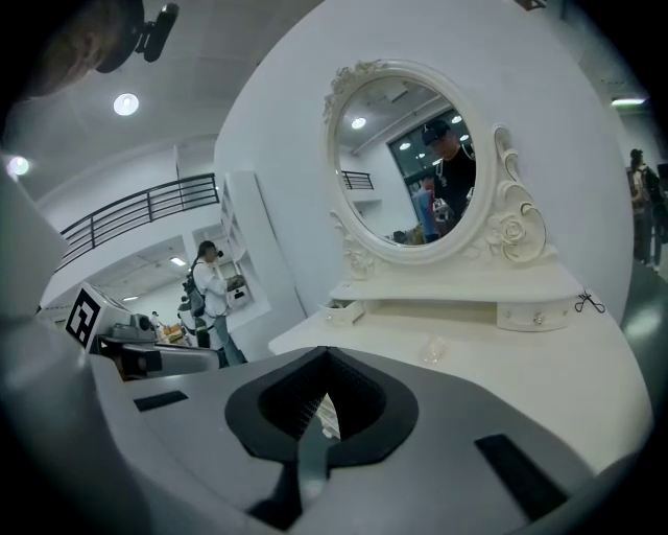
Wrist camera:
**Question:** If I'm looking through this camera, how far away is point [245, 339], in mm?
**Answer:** approx. 1015 mm

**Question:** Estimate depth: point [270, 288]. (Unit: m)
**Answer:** approx. 1.17 m

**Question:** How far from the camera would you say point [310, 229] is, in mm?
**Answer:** approx. 870 mm

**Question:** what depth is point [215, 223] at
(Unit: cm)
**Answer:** approx. 279 cm

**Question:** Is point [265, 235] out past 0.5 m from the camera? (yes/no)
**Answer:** yes

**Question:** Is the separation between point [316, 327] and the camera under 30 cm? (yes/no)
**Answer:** no

